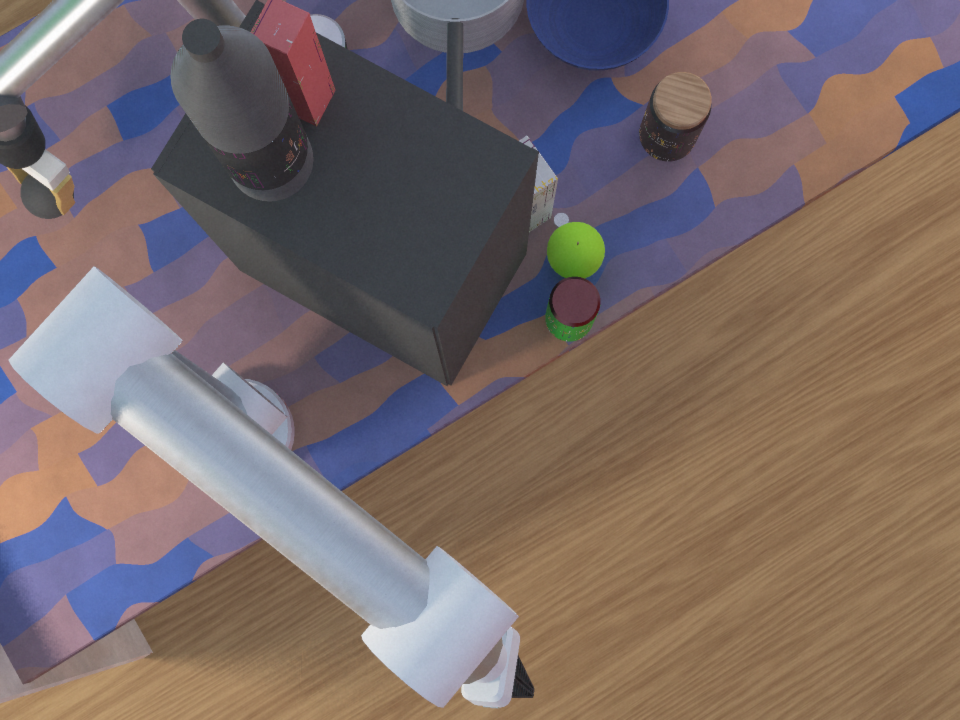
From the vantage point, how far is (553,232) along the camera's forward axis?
1681 mm

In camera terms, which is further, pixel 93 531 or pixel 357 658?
pixel 357 658

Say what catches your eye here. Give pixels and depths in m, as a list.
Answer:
- box [296,57]: 1.121 m
- can [572,308]: 1.583 m

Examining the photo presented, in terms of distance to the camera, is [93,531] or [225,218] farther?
[93,531]

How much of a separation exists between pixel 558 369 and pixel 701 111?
31.87 inches

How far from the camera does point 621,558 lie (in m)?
2.27

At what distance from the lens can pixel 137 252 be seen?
5.656 ft

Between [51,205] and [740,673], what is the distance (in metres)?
1.43

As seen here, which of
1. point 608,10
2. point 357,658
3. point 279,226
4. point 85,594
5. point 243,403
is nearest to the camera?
point 279,226

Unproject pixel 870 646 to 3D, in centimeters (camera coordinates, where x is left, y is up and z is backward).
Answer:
(-70.6, -51.8, -224.0)

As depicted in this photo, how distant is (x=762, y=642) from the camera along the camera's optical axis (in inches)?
88.28

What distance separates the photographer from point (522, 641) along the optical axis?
7.369 ft

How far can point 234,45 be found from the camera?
3.289 feet

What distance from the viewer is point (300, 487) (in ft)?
3.87

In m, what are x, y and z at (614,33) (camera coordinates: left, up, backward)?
(-0.191, 0.465, -1.762)

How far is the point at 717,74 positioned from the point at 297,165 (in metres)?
0.78

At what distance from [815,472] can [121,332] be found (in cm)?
151.4

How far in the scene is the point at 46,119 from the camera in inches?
69.06
